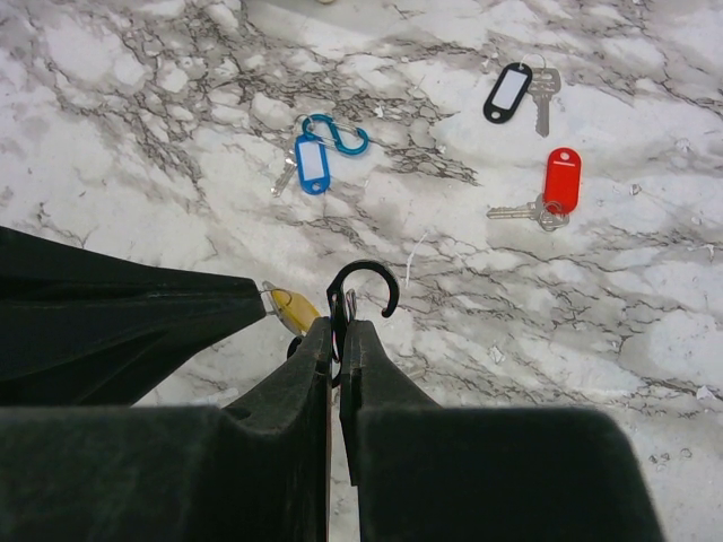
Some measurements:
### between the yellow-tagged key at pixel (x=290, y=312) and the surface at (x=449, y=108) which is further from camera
The surface at (x=449, y=108) is farther.

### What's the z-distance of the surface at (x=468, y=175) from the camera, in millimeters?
It's about 311 millimeters away.

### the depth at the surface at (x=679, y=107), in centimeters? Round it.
Roughly 30 centimeters from the viewpoint.

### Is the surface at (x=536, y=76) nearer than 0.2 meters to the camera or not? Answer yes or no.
No.

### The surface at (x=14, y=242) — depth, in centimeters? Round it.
Roughly 11 centimeters.

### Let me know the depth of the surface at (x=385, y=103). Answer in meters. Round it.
The surface at (x=385, y=103) sits about 0.33 meters away.

